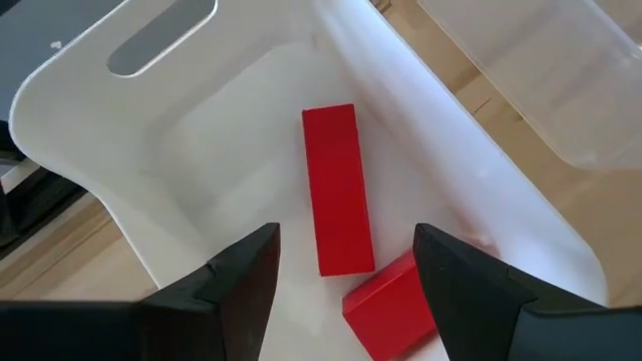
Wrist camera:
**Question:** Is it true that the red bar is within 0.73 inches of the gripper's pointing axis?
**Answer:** yes

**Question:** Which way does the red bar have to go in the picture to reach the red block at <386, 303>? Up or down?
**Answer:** down

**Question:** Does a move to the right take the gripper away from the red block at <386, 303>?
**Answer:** no

